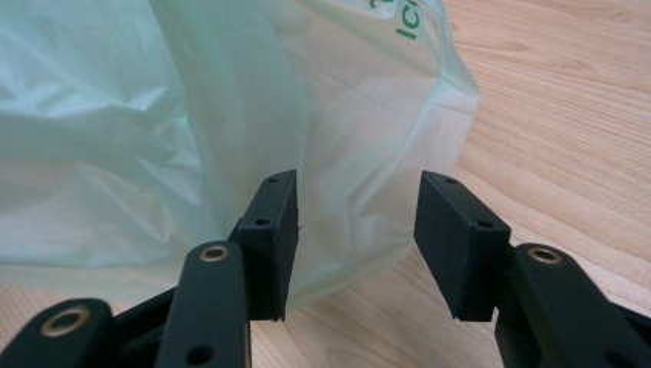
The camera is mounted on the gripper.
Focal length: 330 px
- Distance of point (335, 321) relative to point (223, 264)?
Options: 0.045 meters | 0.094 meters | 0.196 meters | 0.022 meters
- 0.094 meters
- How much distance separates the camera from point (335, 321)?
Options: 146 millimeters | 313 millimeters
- 146 millimeters
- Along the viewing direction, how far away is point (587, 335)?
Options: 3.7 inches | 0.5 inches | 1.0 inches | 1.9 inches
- 1.9 inches
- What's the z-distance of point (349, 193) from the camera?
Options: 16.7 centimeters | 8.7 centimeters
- 16.7 centimeters
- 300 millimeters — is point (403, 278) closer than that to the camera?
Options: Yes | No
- Yes
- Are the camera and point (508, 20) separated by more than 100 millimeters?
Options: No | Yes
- Yes
